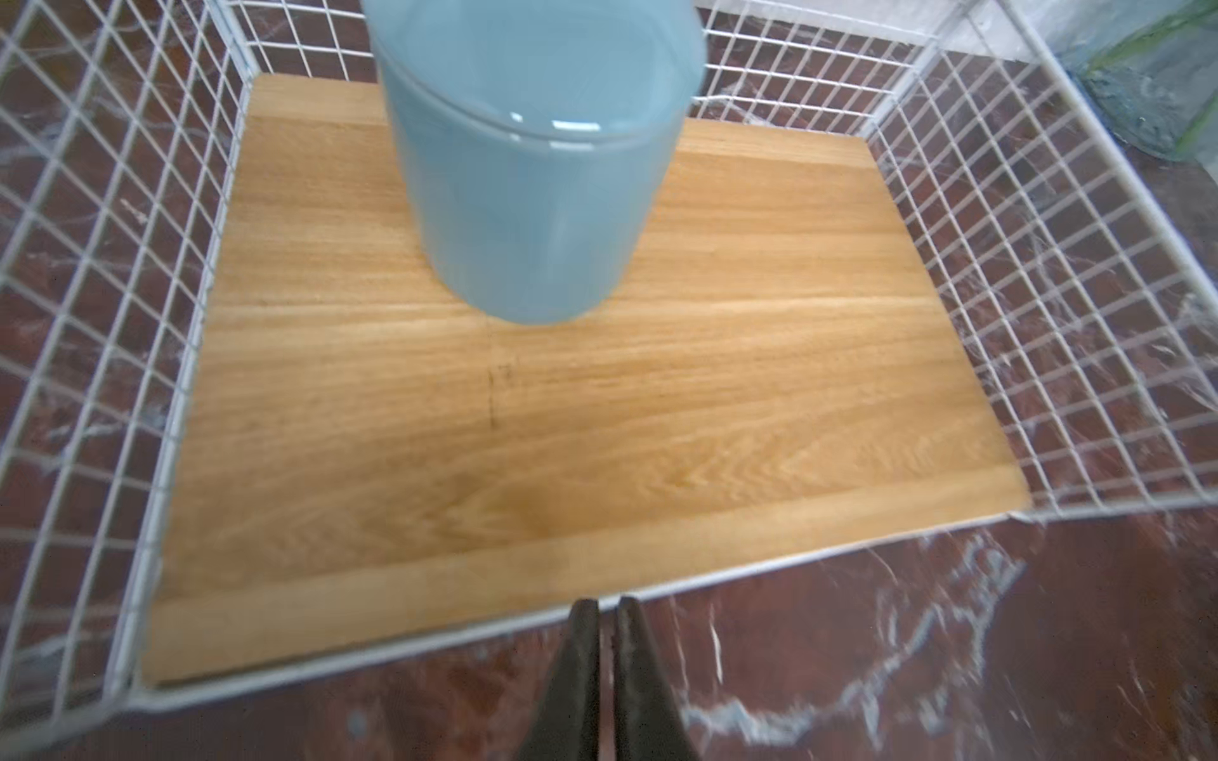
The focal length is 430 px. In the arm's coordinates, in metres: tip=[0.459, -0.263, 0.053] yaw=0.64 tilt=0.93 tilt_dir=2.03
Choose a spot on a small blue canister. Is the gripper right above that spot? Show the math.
Small blue canister: at (539, 96)
Spot straight below the gripper: (582, 614)
Offset right in the picture ≈ -0.026 m
Offset up in the picture ≈ 0.084 m
Picture right, in the arm's axes = (cos(yaw), sin(yaw)) = (cos(0.64), sin(0.64)) = (0.802, 0.597)
Picture up, in the arm's axes = (-sin(yaw), cos(yaw)) = (-0.597, 0.802)
Move = offset right × picture right + offset up × picture up = -0.026 × (0.802, 0.597) + 0.084 × (-0.597, 0.802) = (-0.071, 0.052) m
Goal = tip + move = (0.459, -0.263) + (-0.071, 0.052) = (0.388, -0.211) m
Distance to move = √((-0.071)² + 0.052²) = 0.088 m
Lined up (within 0.02 m)? 0.088 ≥ 0.02, so no
